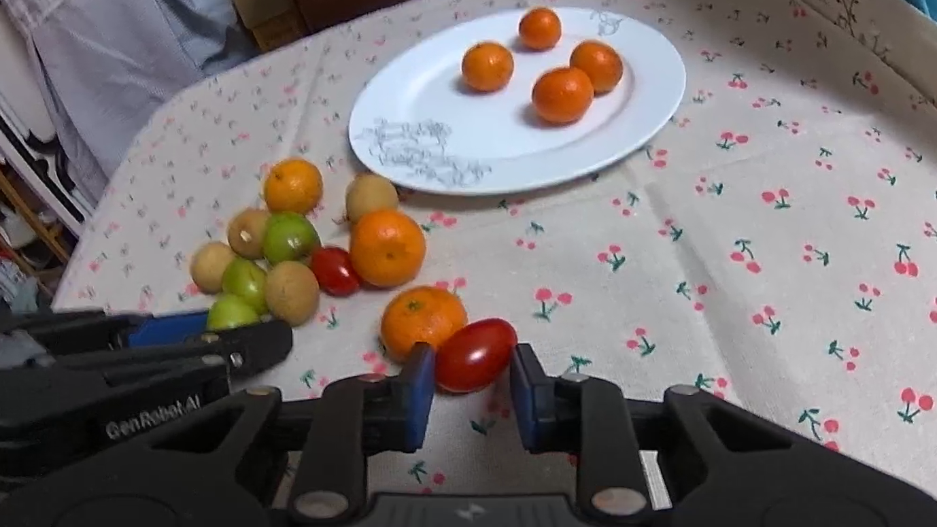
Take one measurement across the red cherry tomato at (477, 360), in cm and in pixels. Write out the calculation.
Physical span ~ 2.1 cm
Edges: (459, 329), (491, 383)
Apparent span = sqrt((491 - 459)**2 + (383 - 329)**2) = 63 px
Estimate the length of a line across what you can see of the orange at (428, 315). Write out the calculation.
Physical span ~ 3.2 cm
Edges: (379, 337), (461, 302)
Apparent span = sqrt((461 - 379)**2 + (337 - 302)**2) = 89 px
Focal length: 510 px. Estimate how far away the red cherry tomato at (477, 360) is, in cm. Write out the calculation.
Depth = focal length * physical span / apparent span = 510 * 2.1 / 63 = 17.0 cm
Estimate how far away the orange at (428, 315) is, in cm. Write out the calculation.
Depth = focal length * physical span / apparent span = 510 * 3.2 / 89 = 18.3 cm
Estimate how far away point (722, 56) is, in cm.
29.0
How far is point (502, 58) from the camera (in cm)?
29.3
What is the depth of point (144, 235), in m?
0.315
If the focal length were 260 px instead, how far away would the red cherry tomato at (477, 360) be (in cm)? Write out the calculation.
Depth = focal length * physical span / apparent span = 260 * 2.1 / 63 = 8.7 cm
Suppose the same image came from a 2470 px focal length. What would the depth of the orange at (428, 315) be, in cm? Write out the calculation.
Depth = focal length * physical span / apparent span = 2470 * 3.2 / 89 = 88.8 cm
